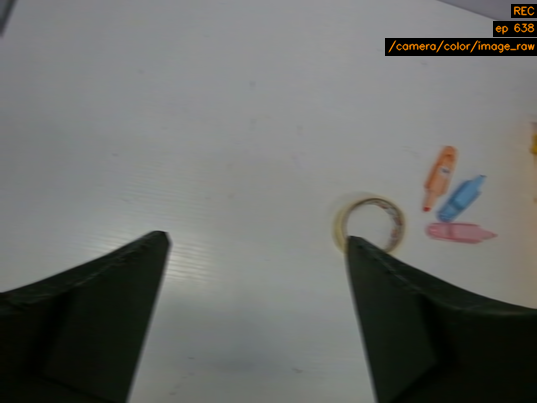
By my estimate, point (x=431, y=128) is 500 mm from the camera.
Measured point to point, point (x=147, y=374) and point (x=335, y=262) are 243 mm apart.
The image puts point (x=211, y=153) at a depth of 404 mm.
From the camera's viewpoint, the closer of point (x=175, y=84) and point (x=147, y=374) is point (x=147, y=374).
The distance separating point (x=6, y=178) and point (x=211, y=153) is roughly 216 mm.
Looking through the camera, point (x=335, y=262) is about 410 mm away.
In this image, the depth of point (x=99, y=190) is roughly 362 mm.
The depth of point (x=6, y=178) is 342 mm.
